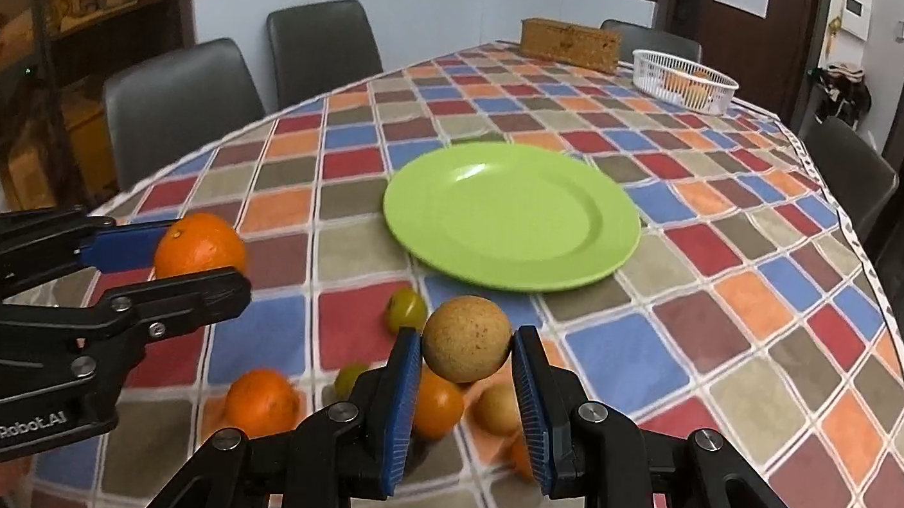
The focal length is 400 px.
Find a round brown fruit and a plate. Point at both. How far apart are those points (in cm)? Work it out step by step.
Round brown fruit: pixel (466, 338), depth ≈ 11.5 cm
Plate: pixel (513, 216), depth ≈ 34.5 cm
Gap across the image ≈ 6.0 cm
Depth gap = 34.5 − 11.5 = 23.0 cm
Distance = √(gap across the image² + depth gap²) = √(6.0² + 23.0²) = 23.8 cm
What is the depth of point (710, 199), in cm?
40.7
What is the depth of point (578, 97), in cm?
67.7
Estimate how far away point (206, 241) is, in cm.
11.3
